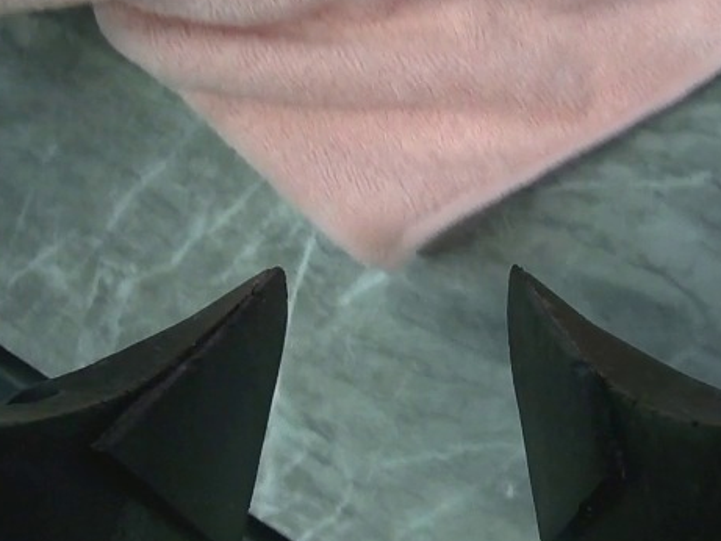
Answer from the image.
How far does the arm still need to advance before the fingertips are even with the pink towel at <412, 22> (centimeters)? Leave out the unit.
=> 6.1
